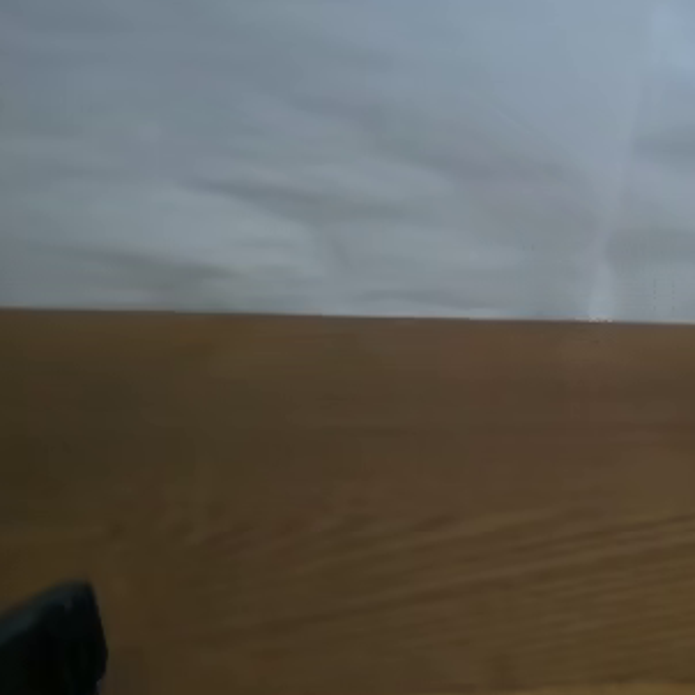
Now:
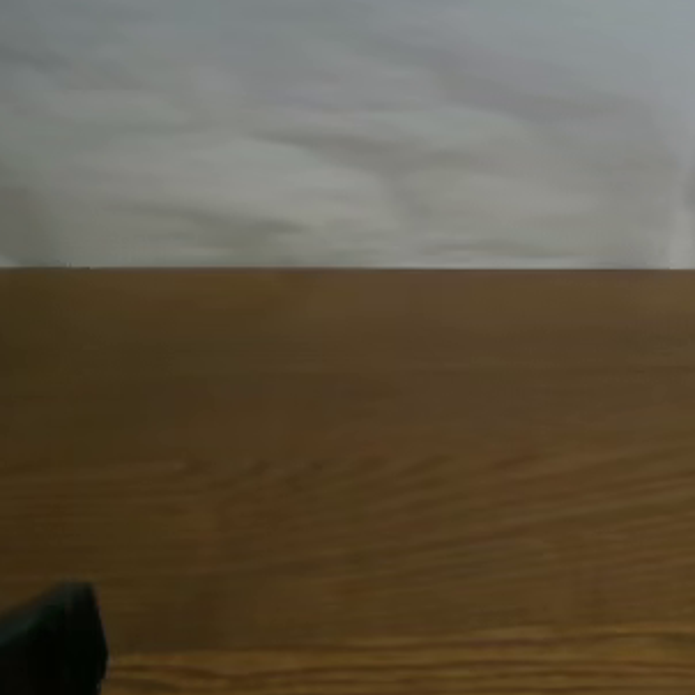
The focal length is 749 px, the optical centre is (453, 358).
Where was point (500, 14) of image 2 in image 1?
[431, 80]
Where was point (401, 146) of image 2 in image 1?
[332, 199]
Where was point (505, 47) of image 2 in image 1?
[435, 110]
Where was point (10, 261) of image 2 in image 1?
out of view
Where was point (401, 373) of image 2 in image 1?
[326, 429]
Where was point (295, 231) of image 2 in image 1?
[225, 277]
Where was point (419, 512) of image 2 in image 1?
[338, 576]
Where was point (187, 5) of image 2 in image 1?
[120, 56]
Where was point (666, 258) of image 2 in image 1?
[586, 312]
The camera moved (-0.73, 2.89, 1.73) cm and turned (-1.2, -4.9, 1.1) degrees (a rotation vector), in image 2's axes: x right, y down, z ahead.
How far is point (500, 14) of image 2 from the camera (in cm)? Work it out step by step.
Same point in image 1: (431, 80)
Lens distortion: small
Corrected for the turn = (431, 80) rotated by (1.2, 4.9, -1.1) degrees = (490, 62)
Parallax in y = 62 - 14 = 48 px
Pixels from centre = 62 - 358 = -296 px
Depth = (focal length × move down - pixels from centre × move ahead) / parallax = (749 × 2.89 - (-296) × 1.73) / 48 = (2164.61 - (-512.08)) / 48 = 2676.69 / 48 = 55.8 cm
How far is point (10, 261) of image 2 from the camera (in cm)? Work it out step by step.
Same point in image 1: out of view, so can't triangulate
Depth by eye ≈ 61.2 cm
